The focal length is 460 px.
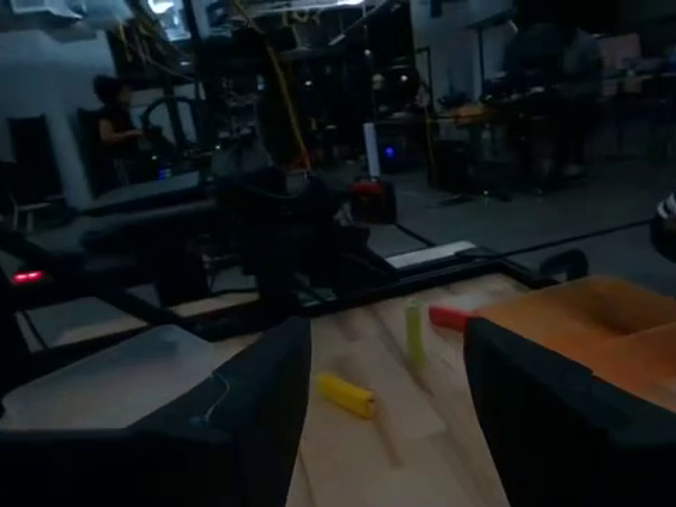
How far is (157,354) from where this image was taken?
22.56 inches

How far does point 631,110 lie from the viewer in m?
4.477

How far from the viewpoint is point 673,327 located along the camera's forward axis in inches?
15.97

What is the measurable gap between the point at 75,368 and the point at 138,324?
0.229m

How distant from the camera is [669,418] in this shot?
0.197ft

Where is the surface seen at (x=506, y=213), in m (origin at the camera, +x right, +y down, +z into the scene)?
(1.431, -0.341, 3.845)

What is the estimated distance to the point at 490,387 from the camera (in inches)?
3.53

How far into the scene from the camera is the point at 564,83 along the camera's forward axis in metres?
4.134

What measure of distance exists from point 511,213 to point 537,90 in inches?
49.33

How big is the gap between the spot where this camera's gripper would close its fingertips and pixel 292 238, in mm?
378

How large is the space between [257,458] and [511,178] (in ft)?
15.542

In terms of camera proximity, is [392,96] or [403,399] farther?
[392,96]

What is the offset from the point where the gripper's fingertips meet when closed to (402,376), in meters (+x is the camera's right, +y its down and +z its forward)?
(0.059, 0.119, 0.401)

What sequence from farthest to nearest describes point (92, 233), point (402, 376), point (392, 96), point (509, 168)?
point (392, 96) → point (509, 168) → point (92, 233) → point (402, 376)

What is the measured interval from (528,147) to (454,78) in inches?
51.11

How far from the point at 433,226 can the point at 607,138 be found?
2347 mm

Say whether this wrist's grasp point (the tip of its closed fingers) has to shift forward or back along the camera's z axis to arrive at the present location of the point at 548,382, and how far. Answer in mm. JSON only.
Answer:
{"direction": "back", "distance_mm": 38}

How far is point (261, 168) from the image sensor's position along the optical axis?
482mm

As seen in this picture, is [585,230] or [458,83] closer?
[585,230]

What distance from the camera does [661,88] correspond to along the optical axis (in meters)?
4.273

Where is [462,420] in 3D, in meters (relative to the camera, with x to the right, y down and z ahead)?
(0.118, 0.157, 0.426)

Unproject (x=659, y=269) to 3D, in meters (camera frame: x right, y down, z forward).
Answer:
(1.786, 0.090, 2.473)

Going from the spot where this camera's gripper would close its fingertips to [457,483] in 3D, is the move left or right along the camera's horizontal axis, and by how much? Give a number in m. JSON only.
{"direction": "right", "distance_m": 0.082}

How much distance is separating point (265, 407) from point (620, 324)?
552mm

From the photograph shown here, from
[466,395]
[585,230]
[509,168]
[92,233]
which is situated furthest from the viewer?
[509,168]

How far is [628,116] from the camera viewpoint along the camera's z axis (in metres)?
4.503

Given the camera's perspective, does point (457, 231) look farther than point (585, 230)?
Yes
